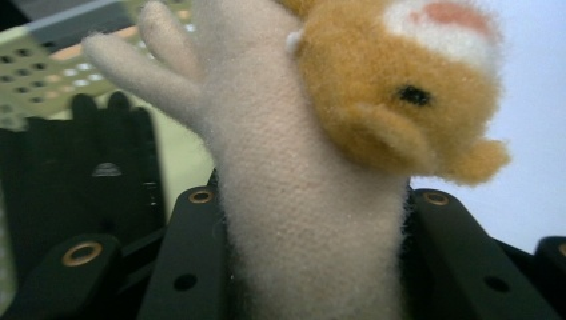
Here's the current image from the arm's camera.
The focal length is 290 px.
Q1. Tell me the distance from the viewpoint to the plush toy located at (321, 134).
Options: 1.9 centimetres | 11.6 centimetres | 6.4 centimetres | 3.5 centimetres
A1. 6.4 centimetres

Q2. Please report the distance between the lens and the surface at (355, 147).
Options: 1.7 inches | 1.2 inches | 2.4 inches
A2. 2.4 inches

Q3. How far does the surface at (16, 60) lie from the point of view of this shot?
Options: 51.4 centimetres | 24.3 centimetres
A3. 24.3 centimetres

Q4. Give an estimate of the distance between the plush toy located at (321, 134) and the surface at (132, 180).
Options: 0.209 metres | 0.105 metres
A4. 0.209 metres

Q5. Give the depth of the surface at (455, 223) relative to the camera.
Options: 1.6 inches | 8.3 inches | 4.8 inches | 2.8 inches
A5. 2.8 inches

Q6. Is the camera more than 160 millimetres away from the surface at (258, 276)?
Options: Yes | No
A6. No

